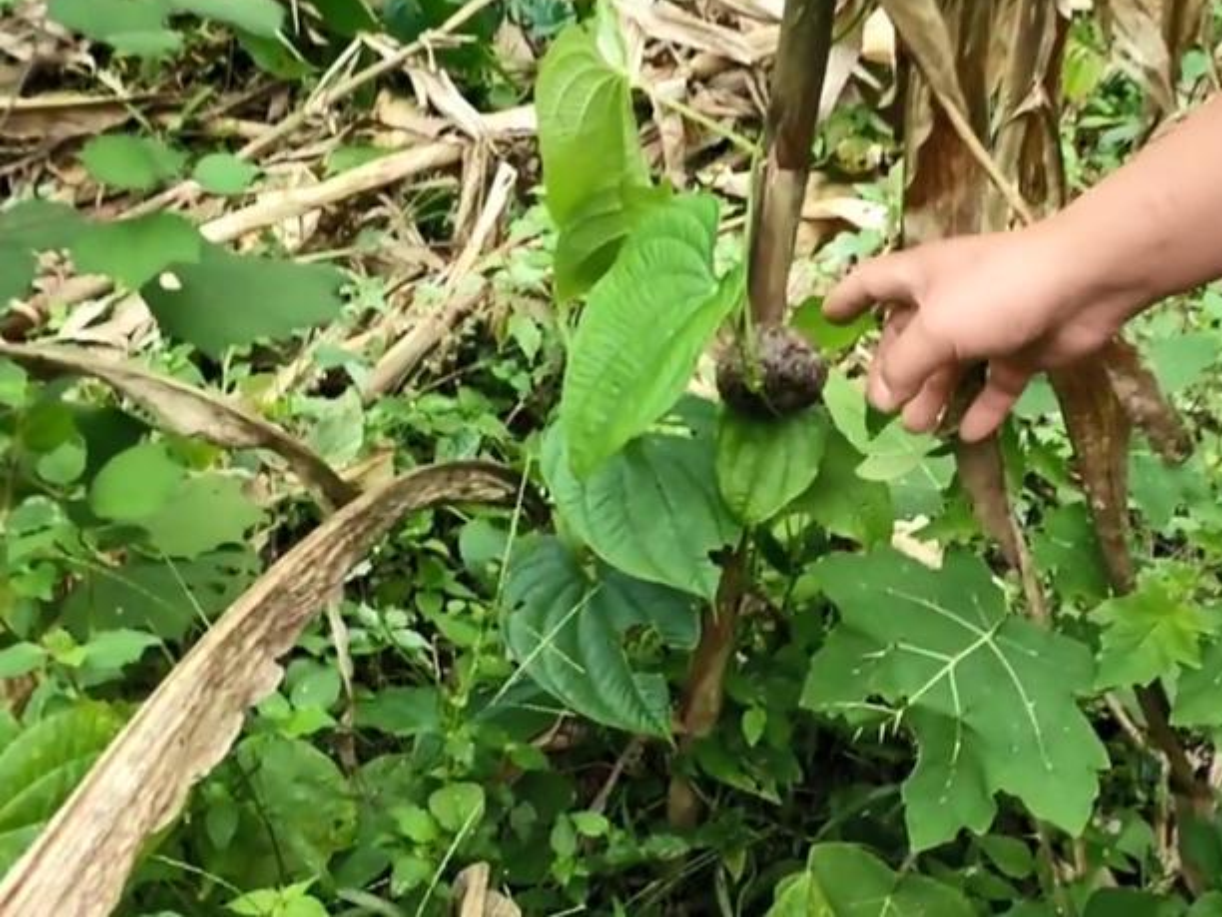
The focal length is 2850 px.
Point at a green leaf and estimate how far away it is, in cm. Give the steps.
Position in the image: (959, 690)
Opposite edges: (831, 558), (1087, 818)
Size in the image = sqrt((1087 - 831)^2 + (818 - 558)^2) = 365 px
Real size ≈ 19.2 cm
Distance from the camera = focal length * real size / size in the image = 2850 * 19.2 / 365 = 149.9 cm
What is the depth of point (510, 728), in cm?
168.2
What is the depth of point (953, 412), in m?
1.495
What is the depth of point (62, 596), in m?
1.680
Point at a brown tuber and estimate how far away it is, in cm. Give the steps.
Position in the image: (771, 374)
Opposite edges: (719, 380), (827, 366)
Size in the image = sqrt((827 - 719)^2 + (380 - 366)^2) = 109 px
Real size ≈ 5.8 cm
Distance from the camera = focal length * real size / size in the image = 2850 * 5.8 / 109 = 151.7 cm
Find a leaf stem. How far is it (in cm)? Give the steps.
Position in the image: (705, 122)
Opposite edges: (641, 86), (761, 154)
Size in the image = sqrt((761 - 641)^2 + (154 - 86)^2) = 138 px
Real size ≈ 7.7 cm
Distance from the camera = focal length * real size / size in the image = 2850 * 7.7 / 138 = 159.0 cm
